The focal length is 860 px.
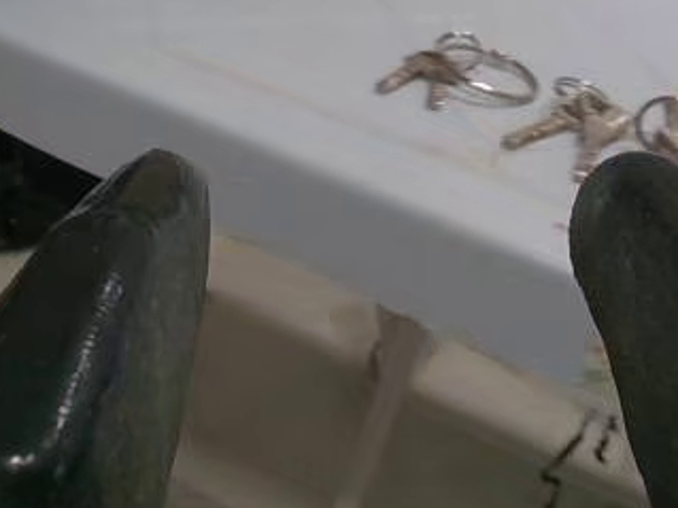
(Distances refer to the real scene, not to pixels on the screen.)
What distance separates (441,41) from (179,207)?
30.7 cm

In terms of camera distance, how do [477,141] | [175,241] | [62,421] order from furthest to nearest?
[477,141] > [175,241] > [62,421]

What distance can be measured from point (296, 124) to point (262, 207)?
0.032m

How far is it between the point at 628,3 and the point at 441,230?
268 millimetres

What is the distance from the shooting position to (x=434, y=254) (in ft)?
0.895

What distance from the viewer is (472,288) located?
27.0cm

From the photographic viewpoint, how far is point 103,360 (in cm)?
6.4

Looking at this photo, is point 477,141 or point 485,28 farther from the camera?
point 485,28

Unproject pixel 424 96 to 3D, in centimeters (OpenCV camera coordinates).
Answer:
(3.3, -6.1, 33.3)

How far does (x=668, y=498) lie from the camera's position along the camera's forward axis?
0.084m

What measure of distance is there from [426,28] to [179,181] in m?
0.317

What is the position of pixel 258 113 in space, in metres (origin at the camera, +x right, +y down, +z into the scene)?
(-0.029, -0.050, 0.305)

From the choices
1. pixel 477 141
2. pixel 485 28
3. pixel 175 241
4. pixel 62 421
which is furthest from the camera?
pixel 485 28

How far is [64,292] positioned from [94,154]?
27.0 centimetres

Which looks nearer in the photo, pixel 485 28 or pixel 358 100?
pixel 358 100

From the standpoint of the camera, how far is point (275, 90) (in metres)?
0.321

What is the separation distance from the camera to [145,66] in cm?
32.2

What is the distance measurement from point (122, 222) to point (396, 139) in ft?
0.760

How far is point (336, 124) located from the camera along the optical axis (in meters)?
0.306

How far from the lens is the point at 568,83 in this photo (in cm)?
35.8

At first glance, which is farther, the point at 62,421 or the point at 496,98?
the point at 496,98

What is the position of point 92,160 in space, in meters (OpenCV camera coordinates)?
(-0.095, -0.036, 0.327)

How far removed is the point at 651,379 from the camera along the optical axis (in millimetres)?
87
